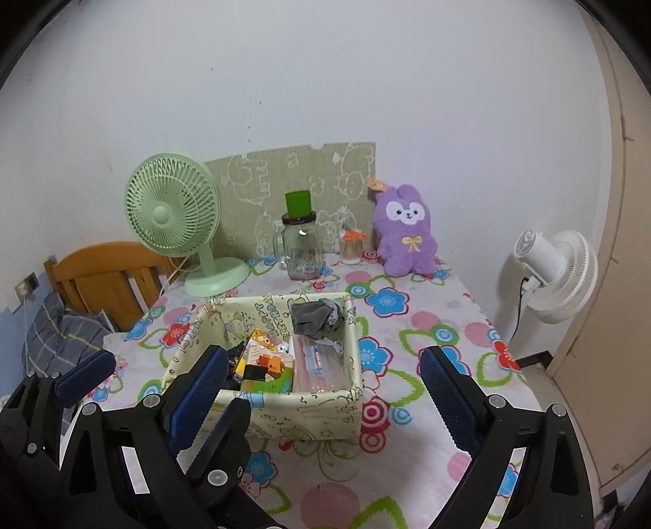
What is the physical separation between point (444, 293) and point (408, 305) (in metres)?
0.092

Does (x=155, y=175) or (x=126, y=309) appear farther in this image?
(x=126, y=309)

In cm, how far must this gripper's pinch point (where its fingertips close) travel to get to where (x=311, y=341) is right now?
16.0

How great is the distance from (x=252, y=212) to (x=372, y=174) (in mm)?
318

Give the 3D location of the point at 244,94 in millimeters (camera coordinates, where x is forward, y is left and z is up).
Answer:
(463, 191, 446)

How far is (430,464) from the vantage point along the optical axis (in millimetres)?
192

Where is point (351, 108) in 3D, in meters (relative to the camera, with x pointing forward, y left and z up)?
(0.487, -0.066, 0.398)

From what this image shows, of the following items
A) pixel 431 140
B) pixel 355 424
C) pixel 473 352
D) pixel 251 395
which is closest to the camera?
pixel 251 395

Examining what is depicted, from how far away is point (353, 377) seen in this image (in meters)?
0.201

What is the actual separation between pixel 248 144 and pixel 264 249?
28.6 cm

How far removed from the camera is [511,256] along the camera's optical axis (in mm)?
658

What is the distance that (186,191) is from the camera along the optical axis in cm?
37.4

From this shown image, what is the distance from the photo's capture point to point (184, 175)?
0.363 metres

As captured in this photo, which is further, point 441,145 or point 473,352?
point 441,145

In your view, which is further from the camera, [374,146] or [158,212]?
[374,146]

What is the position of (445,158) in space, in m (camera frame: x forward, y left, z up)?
(0.534, -0.312, 0.308)

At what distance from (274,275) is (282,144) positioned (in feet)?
1.042

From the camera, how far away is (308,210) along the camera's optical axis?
490 mm

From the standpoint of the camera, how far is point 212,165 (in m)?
0.554

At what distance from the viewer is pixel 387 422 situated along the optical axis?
0.817 feet

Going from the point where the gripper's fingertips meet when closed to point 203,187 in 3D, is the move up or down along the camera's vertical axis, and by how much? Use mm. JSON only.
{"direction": "up", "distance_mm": 199}

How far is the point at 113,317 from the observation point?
2.528 feet

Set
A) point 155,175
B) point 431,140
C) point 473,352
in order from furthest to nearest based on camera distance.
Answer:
point 431,140, point 155,175, point 473,352

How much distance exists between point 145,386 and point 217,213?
1.091ft

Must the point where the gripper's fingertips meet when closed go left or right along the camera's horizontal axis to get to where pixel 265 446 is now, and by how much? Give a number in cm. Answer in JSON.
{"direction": "left", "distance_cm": 6.7}

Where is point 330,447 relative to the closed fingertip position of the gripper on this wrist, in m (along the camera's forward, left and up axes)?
(0.100, -0.007, -0.146)

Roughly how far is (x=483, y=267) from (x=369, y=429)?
0.663 metres
